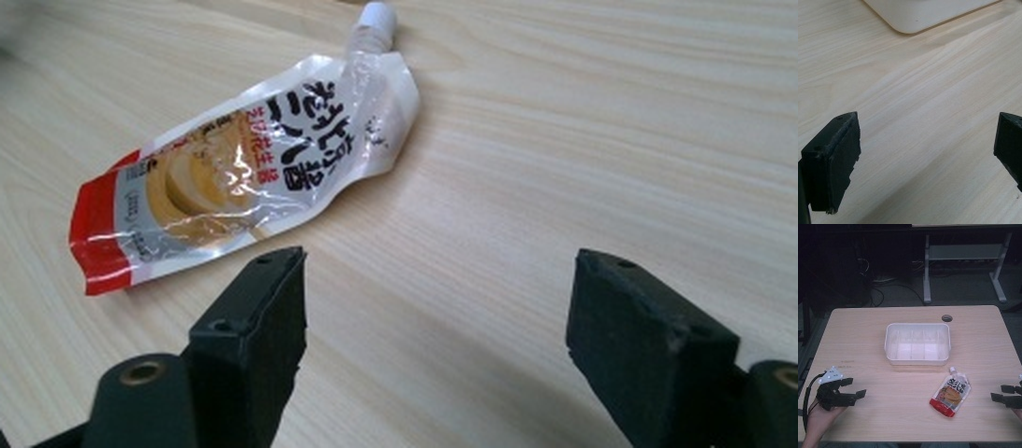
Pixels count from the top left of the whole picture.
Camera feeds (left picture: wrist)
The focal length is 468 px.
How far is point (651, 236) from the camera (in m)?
0.14
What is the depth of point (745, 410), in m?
0.06
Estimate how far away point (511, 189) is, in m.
0.17
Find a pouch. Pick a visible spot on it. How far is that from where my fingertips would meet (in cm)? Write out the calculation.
Where the fingertips would meet: pixel (428, 271), depth: about 11.2 cm
Pouch: pixel (239, 168), depth: about 19.8 cm
Forward = object depth - fingertip depth = 19.8 - 11.2 = 8.6 cm
Right of the fingertips: about -7.4 cm
Down from the fingertips: about -3.9 cm
Distance = sqrt(forward^2 + right^2 + down^2) = sqrt(8.6^2 + (-7.4)^2 + (-3.9)^2) = 12.0 cm
